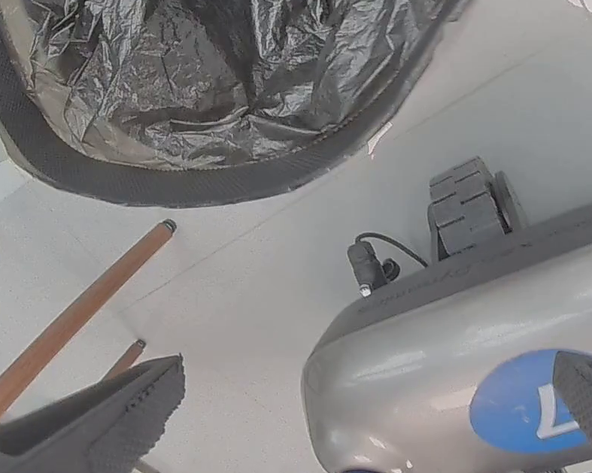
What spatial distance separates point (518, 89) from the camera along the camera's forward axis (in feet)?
1.004

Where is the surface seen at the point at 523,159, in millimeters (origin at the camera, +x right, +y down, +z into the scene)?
(227, -73, 343)

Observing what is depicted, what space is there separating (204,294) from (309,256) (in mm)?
209

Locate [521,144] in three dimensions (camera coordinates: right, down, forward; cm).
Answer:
(22.1, -8.7, 33.5)

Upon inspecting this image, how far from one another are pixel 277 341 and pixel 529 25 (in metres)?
0.560

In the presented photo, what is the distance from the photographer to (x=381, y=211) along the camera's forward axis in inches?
17.02

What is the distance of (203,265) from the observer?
58.0 centimetres

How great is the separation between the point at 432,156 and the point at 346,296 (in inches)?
9.21

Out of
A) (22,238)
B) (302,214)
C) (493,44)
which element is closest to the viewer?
(493,44)

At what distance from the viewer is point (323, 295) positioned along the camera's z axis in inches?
21.22

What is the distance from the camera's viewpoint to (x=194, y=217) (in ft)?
1.756

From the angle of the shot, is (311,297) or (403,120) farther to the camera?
(311,297)

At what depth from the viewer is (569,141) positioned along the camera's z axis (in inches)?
12.43

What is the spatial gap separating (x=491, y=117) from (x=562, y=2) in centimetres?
12.7

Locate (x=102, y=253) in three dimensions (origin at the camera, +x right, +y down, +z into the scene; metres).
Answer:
(-0.330, 0.036, 0.652)

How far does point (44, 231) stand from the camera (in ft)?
2.242

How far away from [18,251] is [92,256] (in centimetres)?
25.4

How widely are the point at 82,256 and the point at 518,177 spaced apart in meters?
0.700

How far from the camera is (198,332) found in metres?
0.691

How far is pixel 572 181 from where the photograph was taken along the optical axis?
338mm

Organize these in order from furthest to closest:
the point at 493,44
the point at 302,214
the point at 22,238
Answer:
the point at 22,238 > the point at 302,214 > the point at 493,44

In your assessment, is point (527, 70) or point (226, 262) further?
point (226, 262)

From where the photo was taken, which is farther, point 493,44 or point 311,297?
point 311,297
